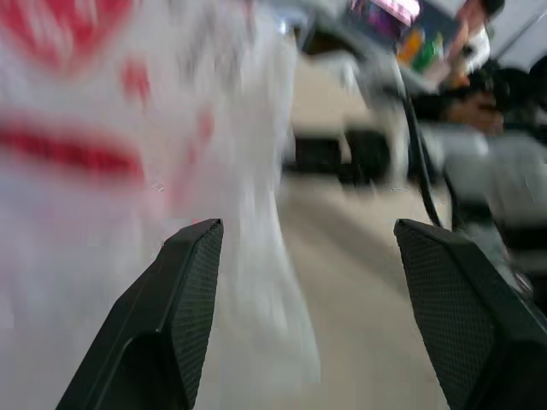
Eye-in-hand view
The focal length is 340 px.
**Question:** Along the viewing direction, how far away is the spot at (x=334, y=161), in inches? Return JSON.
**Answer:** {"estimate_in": 9.9}

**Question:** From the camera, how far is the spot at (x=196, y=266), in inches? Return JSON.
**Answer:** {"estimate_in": 2.9}

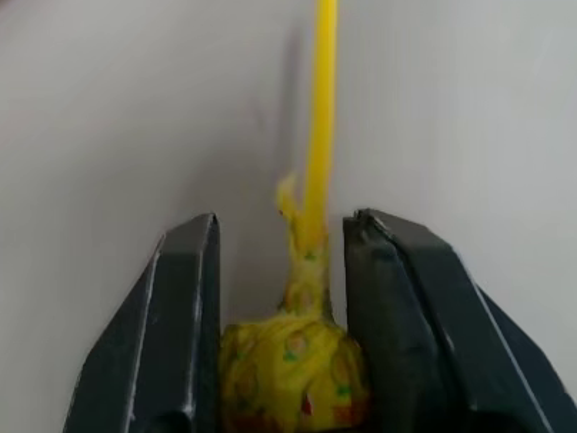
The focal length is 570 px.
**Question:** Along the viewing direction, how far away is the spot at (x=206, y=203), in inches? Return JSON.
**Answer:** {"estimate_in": 4.1}

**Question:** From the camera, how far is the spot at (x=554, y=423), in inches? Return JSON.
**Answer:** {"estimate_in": 2.4}

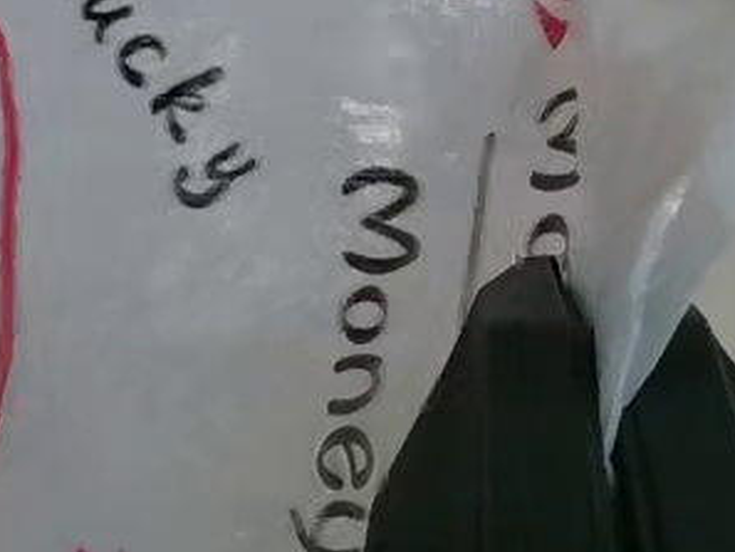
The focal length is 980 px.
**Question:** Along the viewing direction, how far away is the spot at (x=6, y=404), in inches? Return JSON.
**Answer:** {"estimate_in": 5.4}

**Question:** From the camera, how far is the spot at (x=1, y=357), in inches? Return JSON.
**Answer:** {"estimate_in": 5.3}

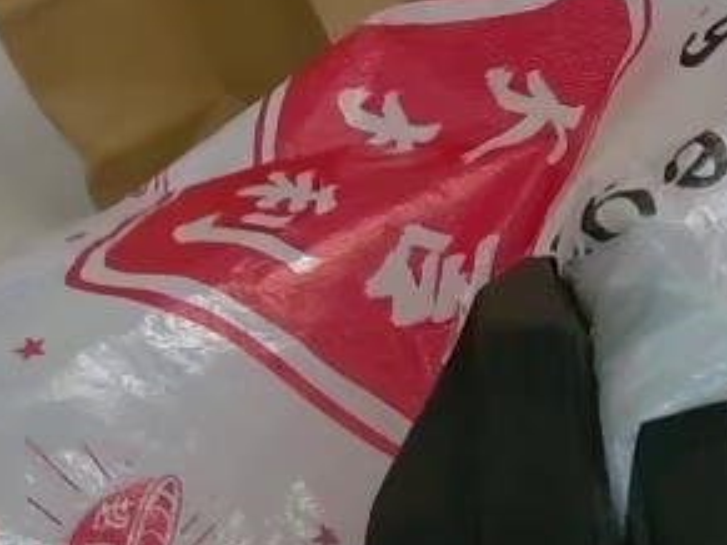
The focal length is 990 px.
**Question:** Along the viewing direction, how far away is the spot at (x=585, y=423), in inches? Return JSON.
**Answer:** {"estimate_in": 2.5}

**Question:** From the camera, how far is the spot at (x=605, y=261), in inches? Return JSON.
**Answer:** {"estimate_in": 3.0}

